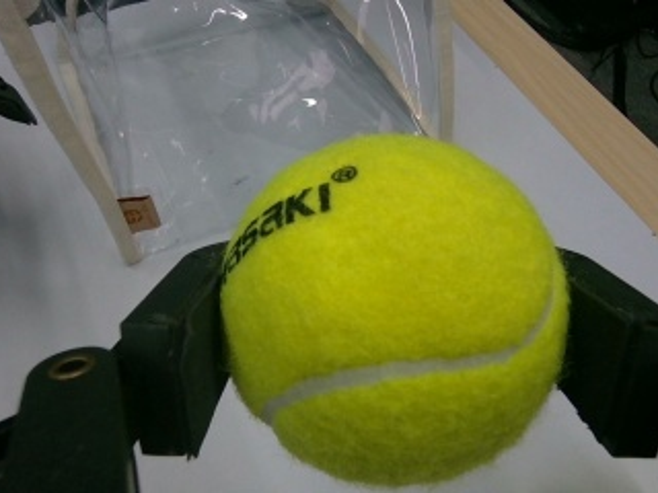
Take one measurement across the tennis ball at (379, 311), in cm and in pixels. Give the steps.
True size ≈ 5.8 cm
Edges: (223, 311), (566, 311)
Apparent size = 566 − 223 = 343 px
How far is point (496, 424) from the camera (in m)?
0.065
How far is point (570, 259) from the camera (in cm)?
9.3
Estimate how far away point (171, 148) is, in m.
0.339
